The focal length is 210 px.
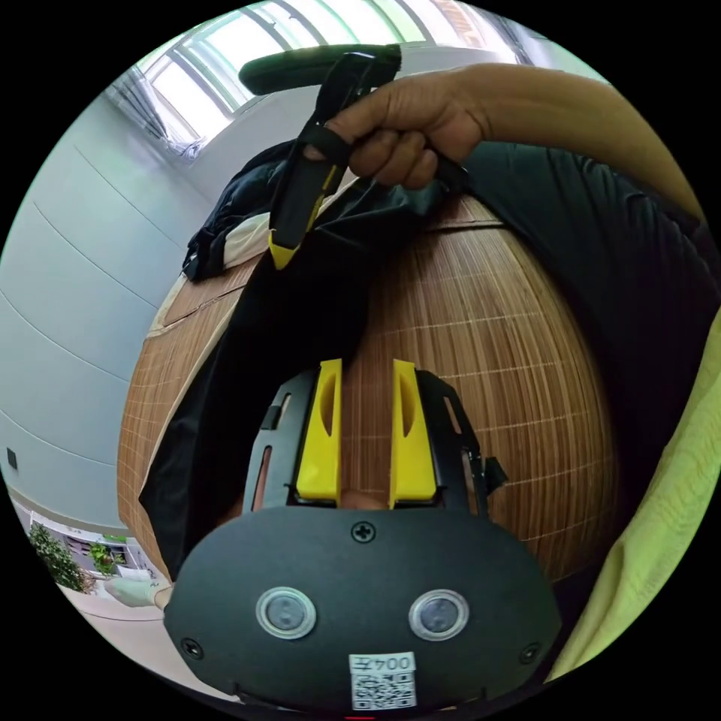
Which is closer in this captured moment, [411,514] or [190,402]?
[411,514]

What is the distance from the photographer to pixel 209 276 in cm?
69.1

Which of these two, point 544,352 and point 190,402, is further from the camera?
point 190,402

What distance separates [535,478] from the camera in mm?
175

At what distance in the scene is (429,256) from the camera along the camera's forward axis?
0.334 m

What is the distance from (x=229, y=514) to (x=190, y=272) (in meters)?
1.109

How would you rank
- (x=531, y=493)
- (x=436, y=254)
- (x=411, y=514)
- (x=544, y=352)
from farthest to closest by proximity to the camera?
1. (x=436, y=254)
2. (x=544, y=352)
3. (x=531, y=493)
4. (x=411, y=514)

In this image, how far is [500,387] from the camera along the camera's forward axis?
226mm

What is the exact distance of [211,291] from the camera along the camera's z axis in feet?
2.051

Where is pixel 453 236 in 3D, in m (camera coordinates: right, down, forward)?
(0.165, -0.244, 0.336)

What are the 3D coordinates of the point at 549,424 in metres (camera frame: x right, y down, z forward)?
(0.218, 0.070, 0.188)

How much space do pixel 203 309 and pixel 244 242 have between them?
10.41 inches

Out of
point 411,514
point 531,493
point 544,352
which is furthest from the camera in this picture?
point 544,352

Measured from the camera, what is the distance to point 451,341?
0.268 metres

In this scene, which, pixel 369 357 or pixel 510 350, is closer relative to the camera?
pixel 510 350

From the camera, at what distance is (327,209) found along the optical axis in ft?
1.438

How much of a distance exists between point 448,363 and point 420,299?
0.365 ft

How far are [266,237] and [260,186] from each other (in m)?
0.403

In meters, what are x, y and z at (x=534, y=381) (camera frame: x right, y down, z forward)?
(0.207, 0.020, 0.211)

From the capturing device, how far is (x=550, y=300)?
23.4cm

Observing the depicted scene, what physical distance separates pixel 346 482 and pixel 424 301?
274 millimetres

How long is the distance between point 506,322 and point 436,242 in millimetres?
202

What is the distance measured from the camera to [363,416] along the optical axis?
27.2 cm
